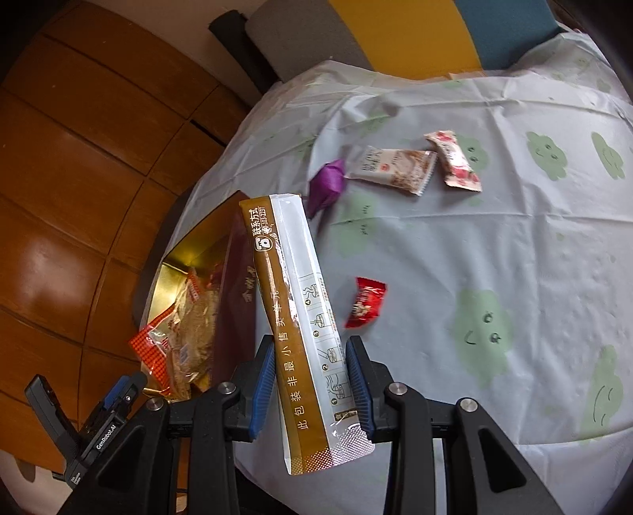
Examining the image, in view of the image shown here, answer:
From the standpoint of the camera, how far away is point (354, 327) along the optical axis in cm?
17.4

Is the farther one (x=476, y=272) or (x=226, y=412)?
(x=476, y=272)

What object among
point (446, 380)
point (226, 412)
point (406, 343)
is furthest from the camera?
point (406, 343)

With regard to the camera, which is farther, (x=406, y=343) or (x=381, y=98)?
(x=381, y=98)

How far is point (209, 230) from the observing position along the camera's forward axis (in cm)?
38.2

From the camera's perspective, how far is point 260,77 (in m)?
0.818

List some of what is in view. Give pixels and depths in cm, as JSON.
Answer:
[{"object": "tin", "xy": [185, 253], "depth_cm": 43.2}, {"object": "purple candy", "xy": [326, 184], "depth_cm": 24.1}, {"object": "long brown-and-white packet", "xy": [294, 300], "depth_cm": 12.2}, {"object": "small red candy", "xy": [364, 303], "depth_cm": 17.5}, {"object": "white snack pack", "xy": [391, 168], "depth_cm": 20.8}, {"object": "pink rose-print pack", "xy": [453, 160], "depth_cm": 17.2}]

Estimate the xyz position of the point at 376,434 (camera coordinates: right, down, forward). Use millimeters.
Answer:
(20, 49, 62)

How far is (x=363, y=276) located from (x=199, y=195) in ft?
1.963

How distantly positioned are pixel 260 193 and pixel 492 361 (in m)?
0.367

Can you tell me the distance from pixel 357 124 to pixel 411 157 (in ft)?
0.440

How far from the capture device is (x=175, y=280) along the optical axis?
1.499 ft

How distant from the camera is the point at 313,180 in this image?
257 millimetres

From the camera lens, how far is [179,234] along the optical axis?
1.980 feet

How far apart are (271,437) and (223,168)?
23.49 inches

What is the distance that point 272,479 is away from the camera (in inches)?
6.72

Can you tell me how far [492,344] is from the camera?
0.123 m

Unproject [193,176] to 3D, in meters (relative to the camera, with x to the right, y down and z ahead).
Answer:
(-0.574, -0.493, 1.020)
